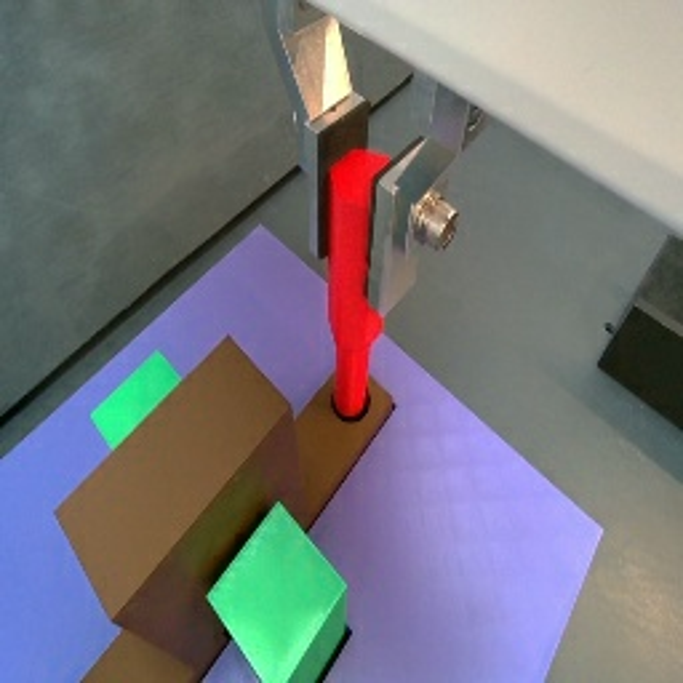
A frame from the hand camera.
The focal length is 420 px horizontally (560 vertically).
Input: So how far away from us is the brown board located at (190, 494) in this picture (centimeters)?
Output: ~11.1 cm
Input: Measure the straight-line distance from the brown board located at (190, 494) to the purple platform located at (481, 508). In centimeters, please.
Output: ~13.3 cm
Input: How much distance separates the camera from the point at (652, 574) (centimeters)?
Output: ~22.4 cm
